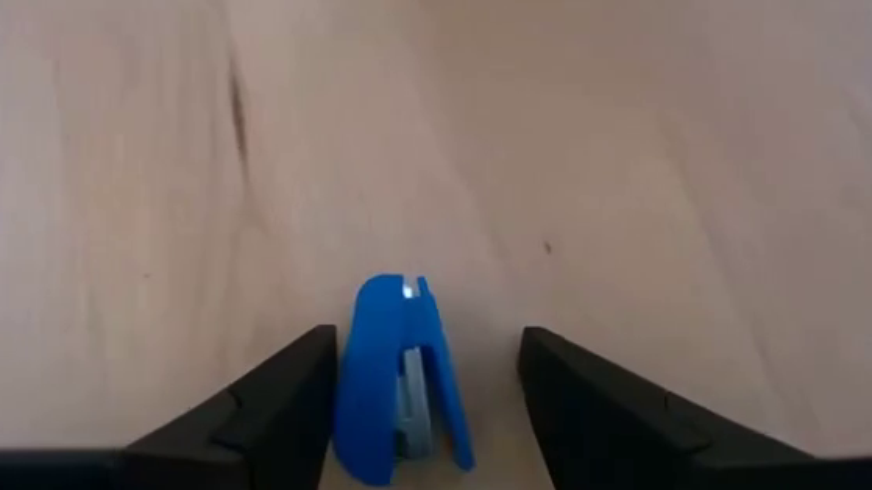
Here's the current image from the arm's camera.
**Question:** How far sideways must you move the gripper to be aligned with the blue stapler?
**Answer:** 0.9 centimeters to the left.

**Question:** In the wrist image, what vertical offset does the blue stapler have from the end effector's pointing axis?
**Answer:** 0.3 centimeters down.

